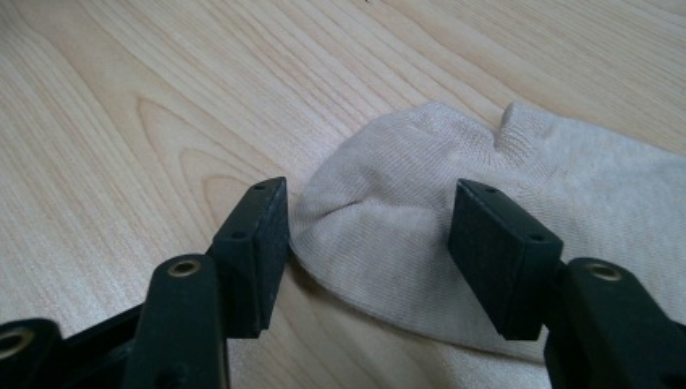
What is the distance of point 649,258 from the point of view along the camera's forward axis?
0.09m

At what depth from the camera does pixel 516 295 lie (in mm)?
69

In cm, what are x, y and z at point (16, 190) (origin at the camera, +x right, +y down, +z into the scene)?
(-10.5, -0.1, 11.3)

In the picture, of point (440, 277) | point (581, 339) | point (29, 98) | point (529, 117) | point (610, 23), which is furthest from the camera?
point (610, 23)

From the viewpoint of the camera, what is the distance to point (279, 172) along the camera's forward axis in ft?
0.39

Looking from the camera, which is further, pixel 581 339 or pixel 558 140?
pixel 558 140

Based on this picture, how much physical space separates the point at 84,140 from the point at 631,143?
18.2cm

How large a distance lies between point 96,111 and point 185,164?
0.04 meters

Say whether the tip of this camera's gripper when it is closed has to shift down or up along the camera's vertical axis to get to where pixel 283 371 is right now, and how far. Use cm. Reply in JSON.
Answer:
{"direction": "down", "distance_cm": 4.0}

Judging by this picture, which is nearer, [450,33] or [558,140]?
[558,140]

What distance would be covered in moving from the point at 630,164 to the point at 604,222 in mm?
24

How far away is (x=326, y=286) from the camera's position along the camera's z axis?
0.327 feet

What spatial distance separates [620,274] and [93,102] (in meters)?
0.17

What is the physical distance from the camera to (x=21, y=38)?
14.6 centimetres

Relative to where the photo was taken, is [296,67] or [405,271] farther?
[296,67]

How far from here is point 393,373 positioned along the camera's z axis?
9.2 cm

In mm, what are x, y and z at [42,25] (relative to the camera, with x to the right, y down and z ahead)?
(-129, -73, 150)

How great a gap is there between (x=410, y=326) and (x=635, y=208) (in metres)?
0.08

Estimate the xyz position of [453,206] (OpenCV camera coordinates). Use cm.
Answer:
(2.9, 0.3, 9.1)

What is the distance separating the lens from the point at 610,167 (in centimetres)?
10.3

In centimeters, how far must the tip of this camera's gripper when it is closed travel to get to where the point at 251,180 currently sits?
4.1

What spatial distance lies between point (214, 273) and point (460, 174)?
70 millimetres

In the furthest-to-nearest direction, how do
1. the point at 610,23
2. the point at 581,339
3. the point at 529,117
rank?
the point at 610,23, the point at 529,117, the point at 581,339

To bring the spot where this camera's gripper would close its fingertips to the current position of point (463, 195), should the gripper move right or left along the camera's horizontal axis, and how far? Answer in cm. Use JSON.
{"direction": "right", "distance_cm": 2.1}

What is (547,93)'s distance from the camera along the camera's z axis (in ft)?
0.47

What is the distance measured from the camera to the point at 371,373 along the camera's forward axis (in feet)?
0.30

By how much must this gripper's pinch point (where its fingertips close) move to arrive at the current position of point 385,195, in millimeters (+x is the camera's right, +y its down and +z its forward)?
(3, -6, -14)
